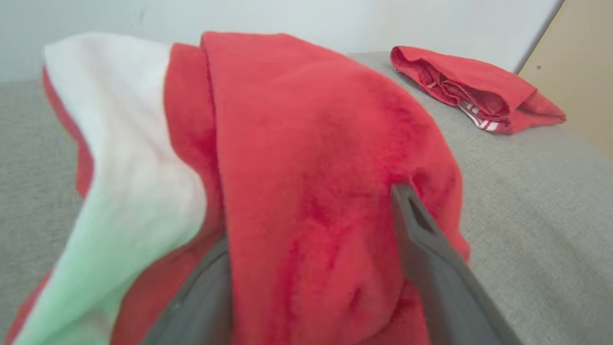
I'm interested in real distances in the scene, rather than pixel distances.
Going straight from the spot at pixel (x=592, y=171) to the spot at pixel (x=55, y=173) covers 496 mm.
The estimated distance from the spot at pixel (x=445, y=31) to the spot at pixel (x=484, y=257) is 743 mm.
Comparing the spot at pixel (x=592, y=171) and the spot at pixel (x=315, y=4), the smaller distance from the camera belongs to the spot at pixel (x=592, y=171).
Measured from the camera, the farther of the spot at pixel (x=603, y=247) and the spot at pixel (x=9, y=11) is the spot at pixel (x=9, y=11).
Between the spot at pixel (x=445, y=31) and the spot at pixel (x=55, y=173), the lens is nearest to the spot at pixel (x=55, y=173).
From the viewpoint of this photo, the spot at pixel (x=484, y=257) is 188 mm away.
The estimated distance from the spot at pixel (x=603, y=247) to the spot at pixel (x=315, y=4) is 514 mm.
